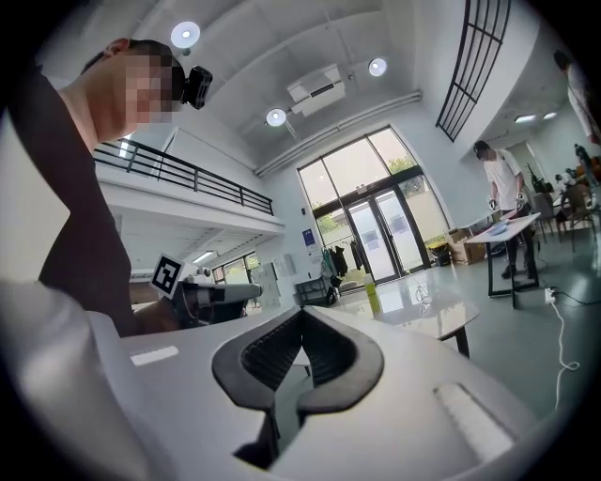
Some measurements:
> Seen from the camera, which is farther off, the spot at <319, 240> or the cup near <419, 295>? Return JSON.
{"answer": "spot at <319, 240>"}
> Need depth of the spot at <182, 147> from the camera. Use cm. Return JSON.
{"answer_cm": 220.4}
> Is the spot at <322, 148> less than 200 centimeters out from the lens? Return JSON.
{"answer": false}
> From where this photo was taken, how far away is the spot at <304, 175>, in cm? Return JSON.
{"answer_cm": 453.8}
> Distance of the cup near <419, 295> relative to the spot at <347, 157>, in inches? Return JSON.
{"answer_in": 174.3}
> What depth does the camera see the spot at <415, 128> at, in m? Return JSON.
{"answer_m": 2.860}
